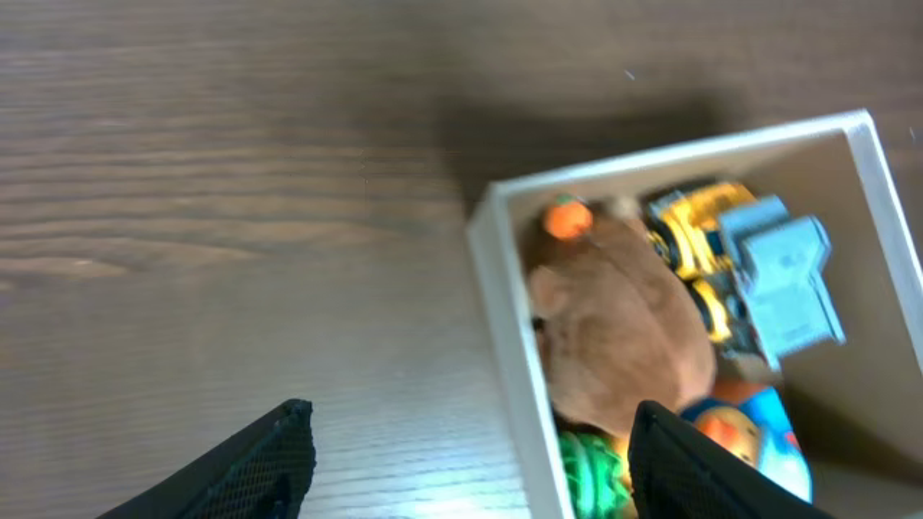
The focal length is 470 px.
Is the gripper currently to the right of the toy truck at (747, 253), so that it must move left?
nope
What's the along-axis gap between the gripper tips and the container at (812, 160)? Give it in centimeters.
approx. 17.1 centimeters
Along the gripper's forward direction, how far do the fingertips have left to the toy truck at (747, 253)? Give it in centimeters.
approx. 13.6 centimeters
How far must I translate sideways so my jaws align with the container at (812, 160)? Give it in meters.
right: 0.183 meters
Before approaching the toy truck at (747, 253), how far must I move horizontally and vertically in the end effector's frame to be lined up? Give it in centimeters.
right: 13.9 centimeters, then down: 2.5 centimeters
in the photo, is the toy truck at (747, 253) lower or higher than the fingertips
higher
